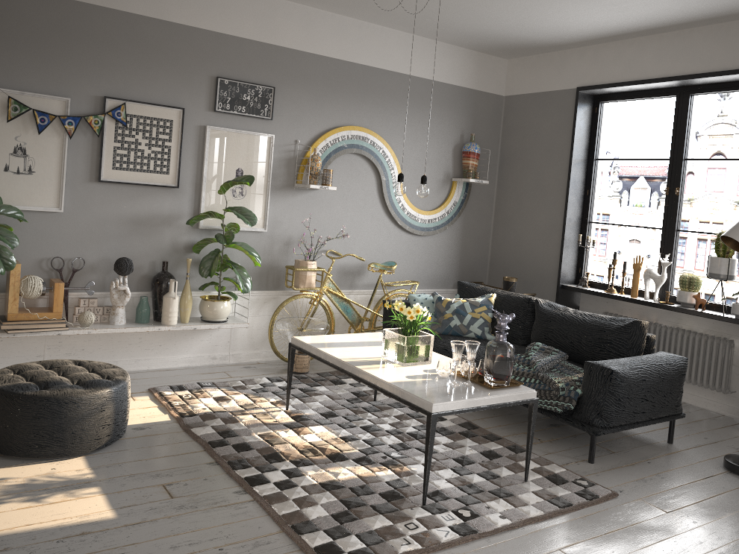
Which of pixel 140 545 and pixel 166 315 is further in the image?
pixel 166 315

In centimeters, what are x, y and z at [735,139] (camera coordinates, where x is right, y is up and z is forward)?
(1964, 740, 3493)

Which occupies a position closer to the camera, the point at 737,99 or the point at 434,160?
the point at 434,160

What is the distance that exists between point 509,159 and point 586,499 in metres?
4.03

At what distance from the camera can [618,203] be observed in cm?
4094

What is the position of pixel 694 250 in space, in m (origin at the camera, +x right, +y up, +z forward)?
(18.23, 1.52, 36.97)

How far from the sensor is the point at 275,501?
10.2 ft

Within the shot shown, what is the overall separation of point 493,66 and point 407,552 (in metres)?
5.16

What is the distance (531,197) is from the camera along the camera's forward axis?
6462mm

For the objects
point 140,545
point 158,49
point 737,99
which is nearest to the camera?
point 140,545

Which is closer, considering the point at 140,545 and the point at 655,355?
the point at 140,545

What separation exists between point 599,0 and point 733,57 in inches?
44.9

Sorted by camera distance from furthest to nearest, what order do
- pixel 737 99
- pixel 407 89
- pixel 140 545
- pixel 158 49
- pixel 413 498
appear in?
pixel 737 99
pixel 407 89
pixel 158 49
pixel 413 498
pixel 140 545

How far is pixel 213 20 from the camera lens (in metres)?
4.96

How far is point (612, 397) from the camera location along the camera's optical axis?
3.90 meters

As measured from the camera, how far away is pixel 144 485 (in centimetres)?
320

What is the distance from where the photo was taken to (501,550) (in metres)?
2.88

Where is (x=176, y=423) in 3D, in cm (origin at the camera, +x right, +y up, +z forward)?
(-115, -87, 403)

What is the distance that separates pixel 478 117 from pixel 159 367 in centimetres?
386

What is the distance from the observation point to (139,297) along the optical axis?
16.4 ft

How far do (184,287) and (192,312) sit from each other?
1.14 ft

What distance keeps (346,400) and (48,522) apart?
7.33ft

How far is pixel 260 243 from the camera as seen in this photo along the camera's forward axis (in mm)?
5470
